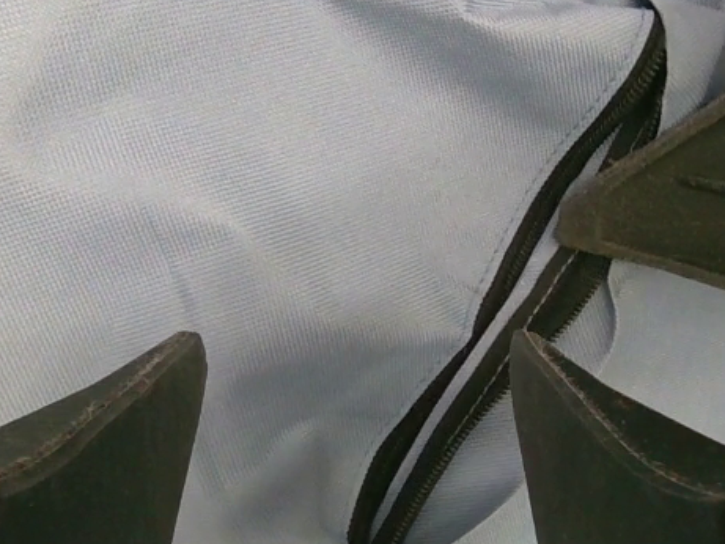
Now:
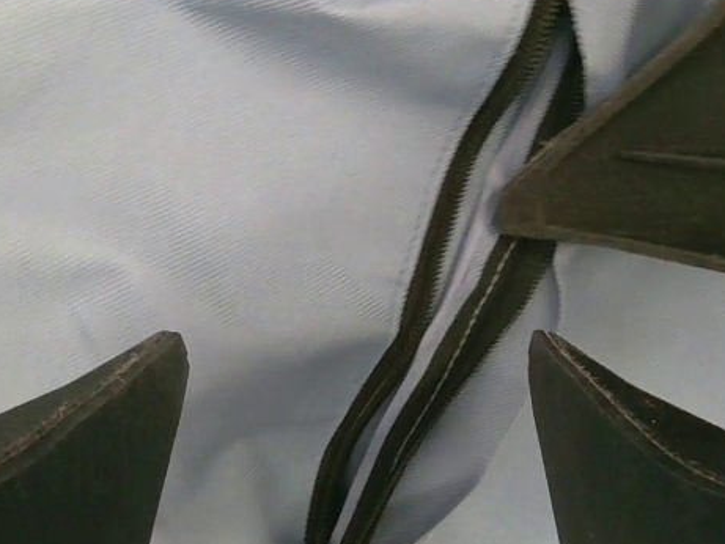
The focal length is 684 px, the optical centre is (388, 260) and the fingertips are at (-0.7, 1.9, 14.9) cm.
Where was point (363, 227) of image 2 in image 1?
[453, 231]
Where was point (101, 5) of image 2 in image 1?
out of view
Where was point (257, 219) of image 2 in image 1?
[360, 207]
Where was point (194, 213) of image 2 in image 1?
[304, 192]
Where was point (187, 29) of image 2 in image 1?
[327, 17]
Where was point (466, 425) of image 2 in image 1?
[510, 431]
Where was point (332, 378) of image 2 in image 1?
[404, 372]
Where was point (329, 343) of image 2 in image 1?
[406, 338]
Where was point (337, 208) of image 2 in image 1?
[434, 209]
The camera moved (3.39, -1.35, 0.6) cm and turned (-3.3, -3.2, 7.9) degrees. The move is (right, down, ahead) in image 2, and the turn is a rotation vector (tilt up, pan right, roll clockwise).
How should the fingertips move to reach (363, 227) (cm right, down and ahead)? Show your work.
Same point in image 1: (453, 231)
Lens distortion: small
Without the rotation = (453, 231) rotated by (3.3, 3.2, -7.9) degrees = (485, 180)
Shift in x = 485 − 363 = 122 px
Pixels from centre = 485 − 388 = 97 px
Depth = (focal length × move right − pixels from centre × move ahead) / shift = (684 × 3.39 − 97 × 0.6) / 122 = (2318.76 − 58.2) / 122 = 2260.56 / 122 = 18.5 cm
Right of the camera = (x − centre x) × depth / focal length = (363 − 388) × 18.5 / 684 = -0.7 cm
Down from the camera = (y − centre y) × depth / focal length = (227 − 260) × 18.5 / 684 = -0.9 cm
From the fingertips = (right, down, depth) − fingertips = (-0.7, -0.9, 18.5) − (-0.7, 1.9, 14.9) = (0.0, -2.8, 3.6) cm
Is that point where the fingertips would close? no
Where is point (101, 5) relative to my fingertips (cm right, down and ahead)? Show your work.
Same point in image 1: out of view, so can't triangulate
Depth ≈ 16.1 cm
Right of the camera = (x − centre x) × depth / focal length = (101 − 388) × 16.1 / 684 = -6.8 cm
Down from the camera = (y − centre y) × depth / focal length = (5 − 260) × 16.1 / 684 = -6.0 cm
From the fingertips = (right, down, depth) − fingertips = (-6.8, -6.0, 16.1) − (-0.7, 1.9, 14.9) = (-6.1, -7.9, 1.2) cm
Is that point where the fingertips would close? no
